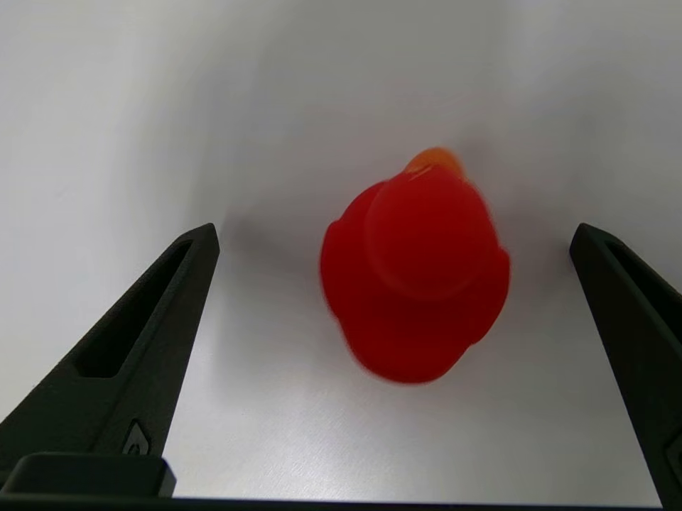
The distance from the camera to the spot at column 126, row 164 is 0.152m.
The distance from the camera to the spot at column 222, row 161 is 0.151m.
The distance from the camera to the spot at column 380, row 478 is 0.141m.
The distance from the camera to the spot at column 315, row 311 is 0.146m.
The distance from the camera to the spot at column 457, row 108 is 0.149m.
